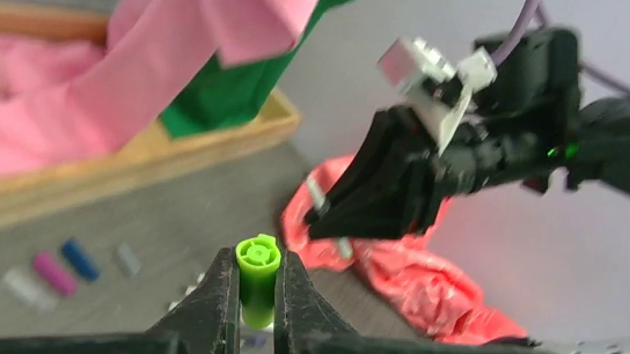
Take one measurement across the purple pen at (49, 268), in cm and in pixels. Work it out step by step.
Real span ≈ 4.3 cm
Endpoints: (36, 255), (73, 292)
Span in pixels = sqrt((73 - 36)^2 + (292 - 255)^2) = 52 px
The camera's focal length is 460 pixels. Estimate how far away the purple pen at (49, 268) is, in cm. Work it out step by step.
Depth = focal length * real span / span in pixels = 460 * 4.3 / 52 = 38.0 cm
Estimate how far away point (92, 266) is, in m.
0.393
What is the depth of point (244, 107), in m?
0.611
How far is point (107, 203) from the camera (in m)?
0.464
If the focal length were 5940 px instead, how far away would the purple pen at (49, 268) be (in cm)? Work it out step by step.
Depth = focal length * real span / span in pixels = 5940 * 4.3 / 52 = 491.2 cm
